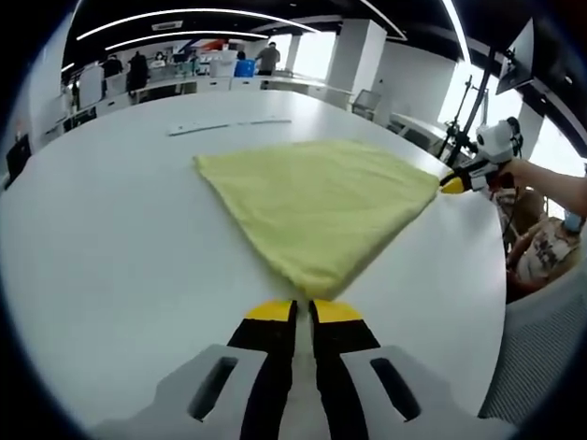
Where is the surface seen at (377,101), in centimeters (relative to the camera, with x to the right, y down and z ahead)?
(136.1, -195.5, 262.8)

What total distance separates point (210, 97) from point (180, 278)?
0.737 meters

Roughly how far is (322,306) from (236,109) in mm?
541

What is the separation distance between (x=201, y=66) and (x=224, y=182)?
615.6 cm

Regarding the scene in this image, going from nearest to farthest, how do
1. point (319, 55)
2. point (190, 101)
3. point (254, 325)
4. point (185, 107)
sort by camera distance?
point (254, 325) → point (185, 107) → point (190, 101) → point (319, 55)

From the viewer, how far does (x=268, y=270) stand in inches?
5.54

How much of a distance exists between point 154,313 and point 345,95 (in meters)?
3.905

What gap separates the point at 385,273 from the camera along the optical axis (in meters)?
0.153

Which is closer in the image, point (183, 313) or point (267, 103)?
point (183, 313)

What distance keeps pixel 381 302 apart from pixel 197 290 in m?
0.134

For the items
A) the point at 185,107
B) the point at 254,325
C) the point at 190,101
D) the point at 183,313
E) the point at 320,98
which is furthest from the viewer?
the point at 320,98

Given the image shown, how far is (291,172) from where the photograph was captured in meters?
0.243

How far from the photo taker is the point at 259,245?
152mm

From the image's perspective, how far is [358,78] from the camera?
10.593ft

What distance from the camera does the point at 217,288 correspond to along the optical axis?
0.122 metres

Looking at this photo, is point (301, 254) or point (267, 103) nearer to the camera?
point (301, 254)

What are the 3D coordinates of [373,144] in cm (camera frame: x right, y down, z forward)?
(19.5, -18.6, 43.4)

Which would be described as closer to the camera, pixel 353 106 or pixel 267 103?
pixel 267 103

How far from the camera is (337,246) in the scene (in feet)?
0.533

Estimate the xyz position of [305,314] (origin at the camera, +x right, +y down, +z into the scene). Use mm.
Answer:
(7, 61, 118)

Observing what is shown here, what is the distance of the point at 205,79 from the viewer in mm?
1596

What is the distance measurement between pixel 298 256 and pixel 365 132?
0.514 m

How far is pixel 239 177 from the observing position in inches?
8.60
